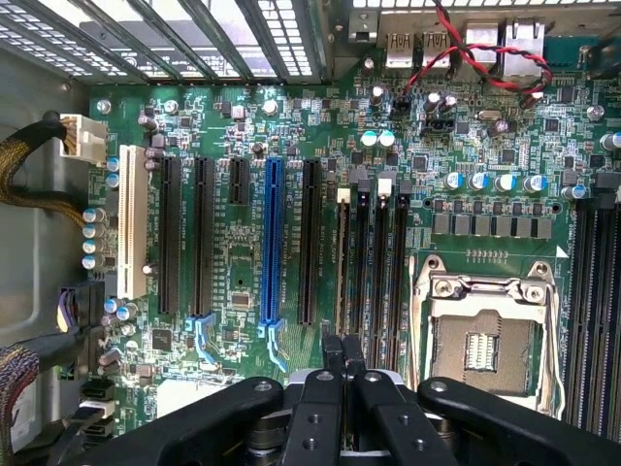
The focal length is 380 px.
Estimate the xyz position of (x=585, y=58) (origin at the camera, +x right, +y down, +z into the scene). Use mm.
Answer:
(140, -91, 192)

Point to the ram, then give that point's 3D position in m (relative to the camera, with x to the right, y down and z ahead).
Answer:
[342,261], at (0.018, 0.013, 0.208)

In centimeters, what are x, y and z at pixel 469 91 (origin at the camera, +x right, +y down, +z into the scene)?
(8.4, -7.7, 20.1)

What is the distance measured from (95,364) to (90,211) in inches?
3.55

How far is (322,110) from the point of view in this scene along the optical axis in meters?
0.210

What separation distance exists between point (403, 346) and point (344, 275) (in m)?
0.050

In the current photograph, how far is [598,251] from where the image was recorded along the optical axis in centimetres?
19.5

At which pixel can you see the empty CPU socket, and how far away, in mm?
[485,344], 204 mm

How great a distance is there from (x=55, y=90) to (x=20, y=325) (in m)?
0.128

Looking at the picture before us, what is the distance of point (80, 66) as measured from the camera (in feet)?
0.646

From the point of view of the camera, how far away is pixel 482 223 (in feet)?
0.648

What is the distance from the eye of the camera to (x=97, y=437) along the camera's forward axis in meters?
0.227

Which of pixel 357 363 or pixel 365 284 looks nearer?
pixel 357 363

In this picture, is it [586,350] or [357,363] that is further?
[586,350]

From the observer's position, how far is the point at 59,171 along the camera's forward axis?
215mm

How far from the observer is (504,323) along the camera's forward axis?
0.202 m

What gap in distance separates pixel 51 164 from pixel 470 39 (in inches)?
8.89

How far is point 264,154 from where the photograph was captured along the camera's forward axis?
0.215 metres
